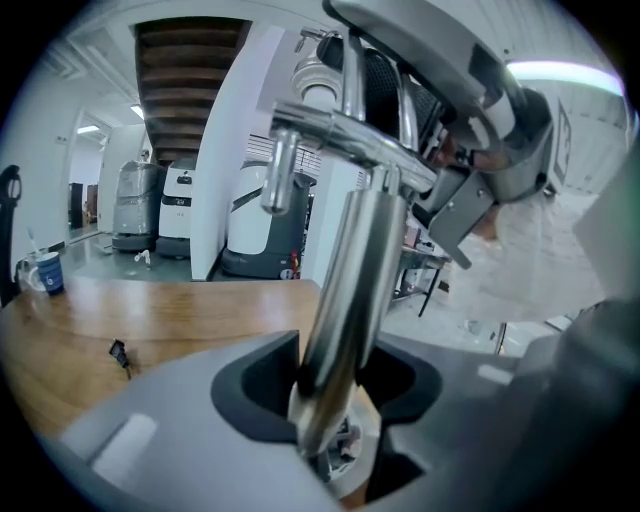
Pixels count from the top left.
| the surface at <298, 180>/the surface at <267, 157> closer to camera | surface at <298, 180> |
| the surface at <299, 241> depth (centimetres) | 131 |
| the surface at <262, 217> vs the surface at <236, 289> farther | surface at <262, 217> |
| Distance (the surface at <201, 160>, the surface at <183, 252>) (centimetres) | 102 |
